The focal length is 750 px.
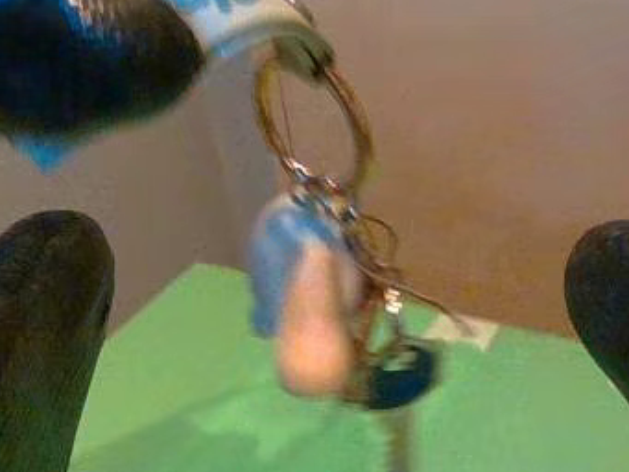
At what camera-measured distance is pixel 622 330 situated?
0.093 meters

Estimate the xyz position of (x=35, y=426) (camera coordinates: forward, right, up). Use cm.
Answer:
(7.3, -2.7, -1.9)

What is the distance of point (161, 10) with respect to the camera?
9.8cm

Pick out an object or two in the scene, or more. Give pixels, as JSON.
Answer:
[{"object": "keys", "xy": [332, 299]}]

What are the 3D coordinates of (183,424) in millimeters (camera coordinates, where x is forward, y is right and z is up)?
(516, -90, -130)

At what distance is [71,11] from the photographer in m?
0.092

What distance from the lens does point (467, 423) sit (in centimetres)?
48.3

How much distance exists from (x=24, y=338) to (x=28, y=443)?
0.010 metres

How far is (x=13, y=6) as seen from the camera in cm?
9.3

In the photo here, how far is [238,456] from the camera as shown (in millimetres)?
484

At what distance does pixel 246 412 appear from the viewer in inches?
20.42

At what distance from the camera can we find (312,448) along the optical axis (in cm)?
48.1
